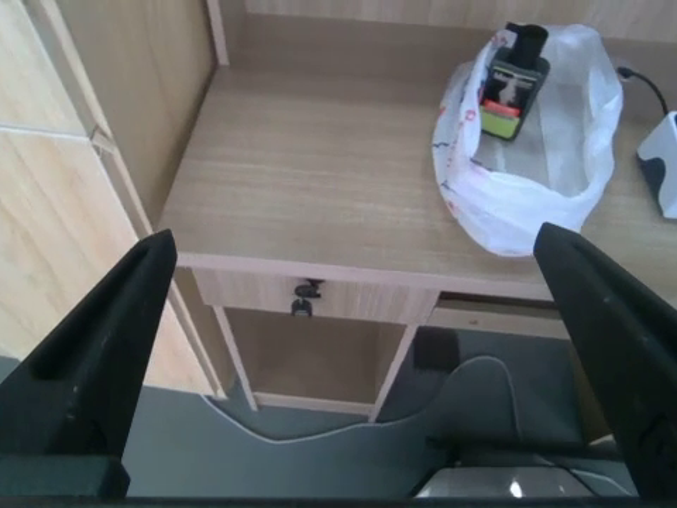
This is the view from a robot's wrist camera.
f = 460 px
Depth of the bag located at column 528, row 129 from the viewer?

Depth: 63.5 cm.

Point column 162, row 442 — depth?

It's 105.4 cm away.

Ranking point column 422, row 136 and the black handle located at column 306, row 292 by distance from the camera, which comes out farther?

The more distant is point column 422, row 136.

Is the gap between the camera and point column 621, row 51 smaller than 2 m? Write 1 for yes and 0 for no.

1

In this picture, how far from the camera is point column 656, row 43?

Depth: 78.6 cm.

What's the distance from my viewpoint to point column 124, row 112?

It's about 46.2 cm away.

